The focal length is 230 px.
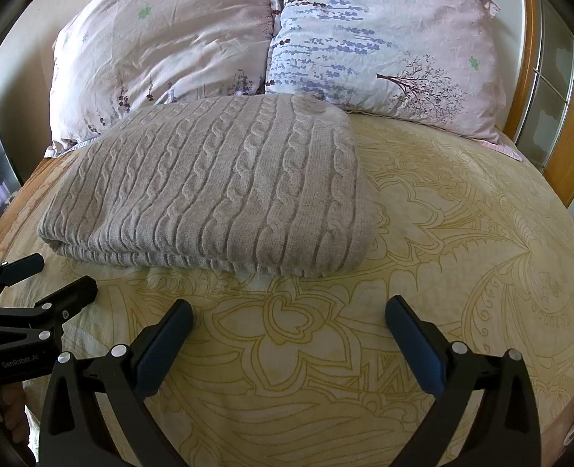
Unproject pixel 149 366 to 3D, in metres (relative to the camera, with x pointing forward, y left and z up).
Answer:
(0.063, 0.050, -0.048)

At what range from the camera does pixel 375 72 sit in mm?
237

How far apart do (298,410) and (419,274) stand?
0.104m

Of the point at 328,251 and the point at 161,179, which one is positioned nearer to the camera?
the point at 328,251

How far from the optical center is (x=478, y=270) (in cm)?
12.4

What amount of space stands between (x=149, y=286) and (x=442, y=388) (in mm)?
154

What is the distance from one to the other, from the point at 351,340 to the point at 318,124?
0.141 meters

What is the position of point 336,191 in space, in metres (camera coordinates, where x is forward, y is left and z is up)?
(0.114, -0.025, 0.021)

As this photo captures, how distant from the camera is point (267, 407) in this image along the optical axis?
0.082 m

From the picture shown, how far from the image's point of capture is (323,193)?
0.374 ft

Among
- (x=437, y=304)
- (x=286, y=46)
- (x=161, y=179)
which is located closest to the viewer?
(x=437, y=304)

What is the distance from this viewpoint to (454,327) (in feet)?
0.328

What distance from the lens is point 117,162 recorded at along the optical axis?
138mm

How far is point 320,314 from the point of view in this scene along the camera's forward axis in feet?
0.372

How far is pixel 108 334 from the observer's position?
98 millimetres

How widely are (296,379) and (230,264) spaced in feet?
0.228

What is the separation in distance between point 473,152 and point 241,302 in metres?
0.359

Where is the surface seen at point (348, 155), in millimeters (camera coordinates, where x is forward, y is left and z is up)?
(129, -36, 46)

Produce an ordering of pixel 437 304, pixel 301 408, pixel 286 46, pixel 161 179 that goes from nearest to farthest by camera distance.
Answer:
pixel 301 408 → pixel 437 304 → pixel 161 179 → pixel 286 46

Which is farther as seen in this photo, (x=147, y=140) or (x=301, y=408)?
(x=147, y=140)

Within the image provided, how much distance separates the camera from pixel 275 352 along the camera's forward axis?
0.329 feet

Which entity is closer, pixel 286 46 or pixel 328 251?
pixel 328 251

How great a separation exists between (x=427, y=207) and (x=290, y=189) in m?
0.124
